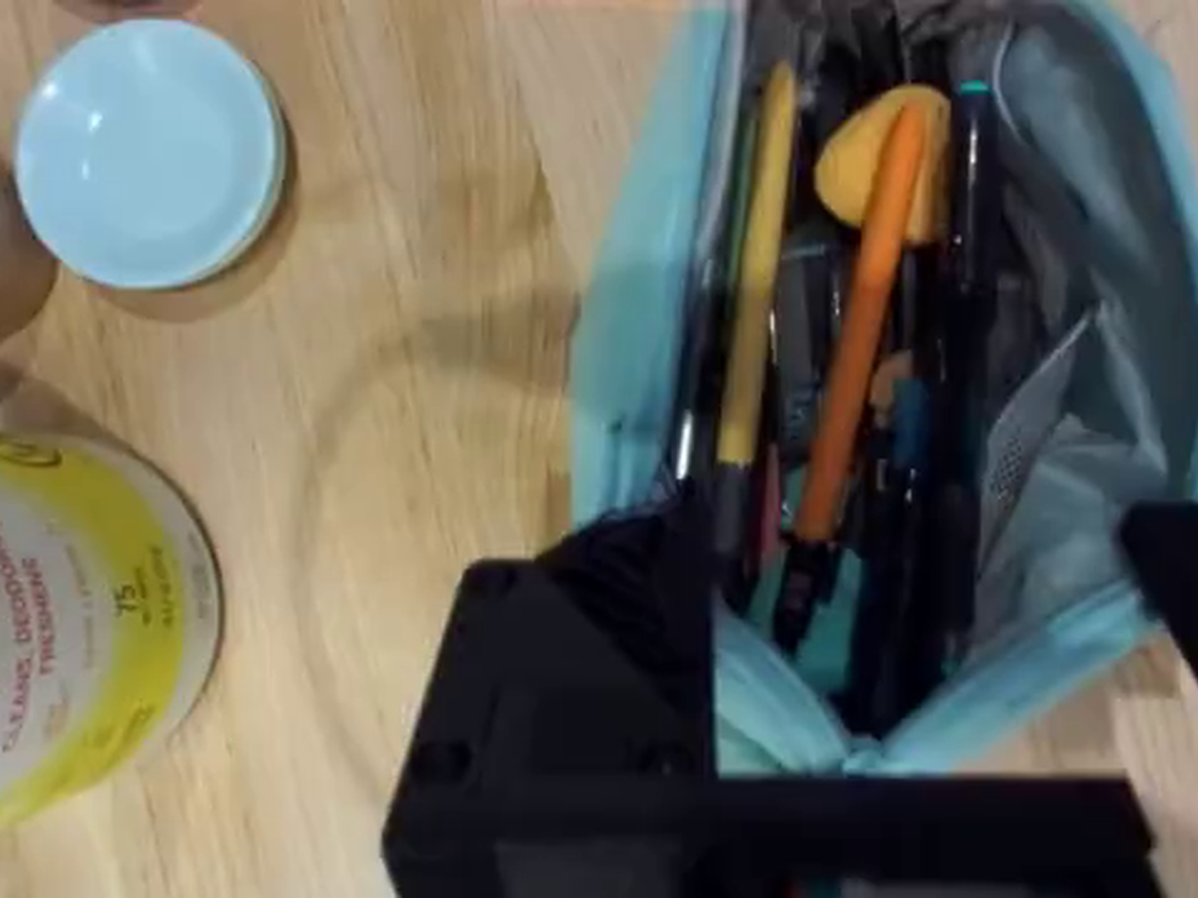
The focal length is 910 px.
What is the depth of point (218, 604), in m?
0.273
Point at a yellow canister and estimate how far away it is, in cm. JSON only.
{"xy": [26, 622], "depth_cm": 20.2}
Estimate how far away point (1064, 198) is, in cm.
20.7
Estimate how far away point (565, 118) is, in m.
0.271
